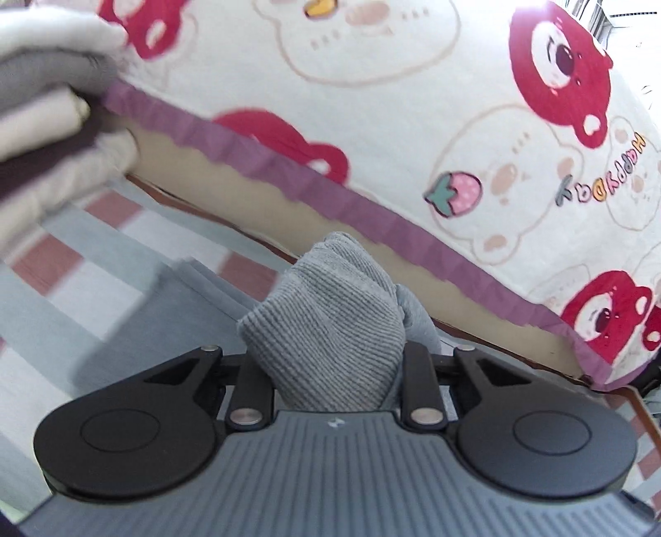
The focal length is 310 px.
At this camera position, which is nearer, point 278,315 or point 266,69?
point 278,315

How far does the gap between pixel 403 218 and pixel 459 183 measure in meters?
0.086

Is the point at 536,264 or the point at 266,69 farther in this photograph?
the point at 536,264

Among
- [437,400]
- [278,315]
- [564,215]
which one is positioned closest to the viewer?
[437,400]

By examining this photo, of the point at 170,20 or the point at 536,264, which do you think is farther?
the point at 536,264

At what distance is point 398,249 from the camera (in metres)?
0.409

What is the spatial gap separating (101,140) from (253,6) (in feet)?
0.852

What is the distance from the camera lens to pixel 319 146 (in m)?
0.353

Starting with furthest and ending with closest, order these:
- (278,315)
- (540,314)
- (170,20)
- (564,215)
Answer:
1. (540,314)
2. (564,215)
3. (170,20)
4. (278,315)

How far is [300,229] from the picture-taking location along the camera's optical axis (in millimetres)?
415

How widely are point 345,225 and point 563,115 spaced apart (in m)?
0.346

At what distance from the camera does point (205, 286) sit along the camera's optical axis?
271 millimetres

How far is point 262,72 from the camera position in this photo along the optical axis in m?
0.312

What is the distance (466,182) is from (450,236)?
75mm

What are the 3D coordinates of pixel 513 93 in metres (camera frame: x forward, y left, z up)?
(0.298, -0.224, 0.213)

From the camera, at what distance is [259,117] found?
33.9cm

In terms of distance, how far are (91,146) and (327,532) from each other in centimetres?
44.2

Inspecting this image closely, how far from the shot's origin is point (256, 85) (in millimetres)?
320

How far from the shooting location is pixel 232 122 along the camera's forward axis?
34.2 centimetres

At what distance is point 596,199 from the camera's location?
1.107ft

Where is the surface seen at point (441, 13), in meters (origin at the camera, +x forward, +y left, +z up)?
(0.265, -0.129, 0.301)

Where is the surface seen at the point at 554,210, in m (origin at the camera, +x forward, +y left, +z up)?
(0.357, -0.314, 0.078)

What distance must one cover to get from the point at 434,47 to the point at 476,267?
0.298 metres
